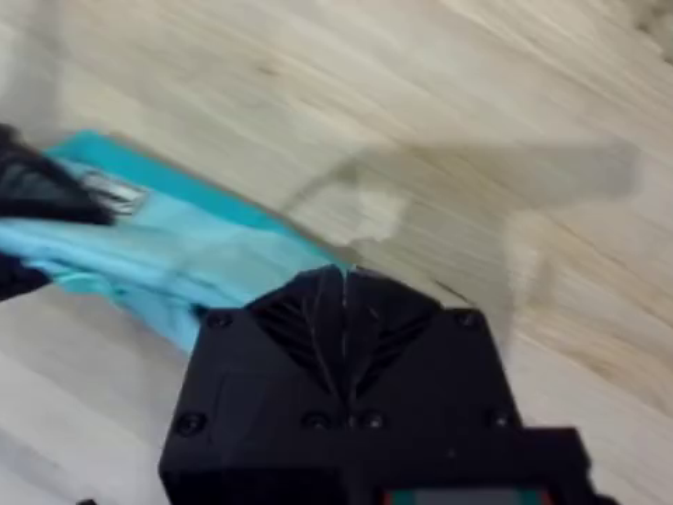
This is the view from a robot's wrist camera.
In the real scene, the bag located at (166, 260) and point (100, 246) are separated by 1.1 inches, point to point.
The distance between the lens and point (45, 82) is 12.4 inches.
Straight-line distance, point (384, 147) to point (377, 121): 0.6 inches.
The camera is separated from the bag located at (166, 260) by 8.8 inches.
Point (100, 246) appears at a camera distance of 8.6 inches.
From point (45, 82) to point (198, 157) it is 4.2 inches.
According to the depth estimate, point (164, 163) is 12.3 inches from the camera.
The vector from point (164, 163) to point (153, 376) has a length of 5.3 inches.
